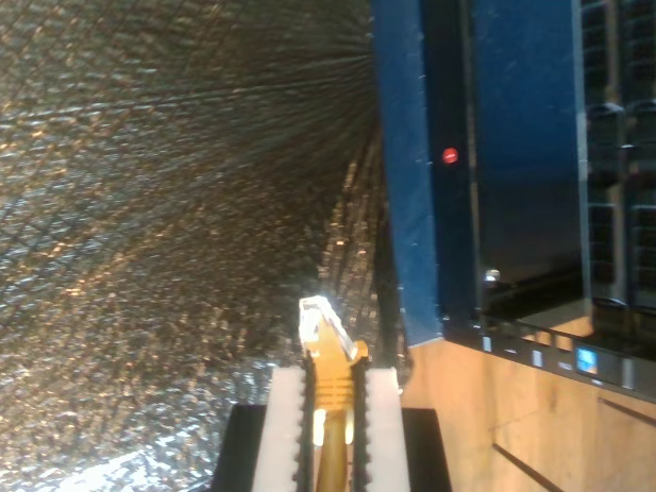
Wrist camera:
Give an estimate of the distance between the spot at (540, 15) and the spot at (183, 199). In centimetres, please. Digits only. 37.2
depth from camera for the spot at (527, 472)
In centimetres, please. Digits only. 170.2
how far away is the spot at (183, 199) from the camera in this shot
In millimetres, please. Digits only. 344
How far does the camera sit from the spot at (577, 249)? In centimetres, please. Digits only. 60.5
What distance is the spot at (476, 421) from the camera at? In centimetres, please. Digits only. 158.0
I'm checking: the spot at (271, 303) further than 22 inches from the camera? no
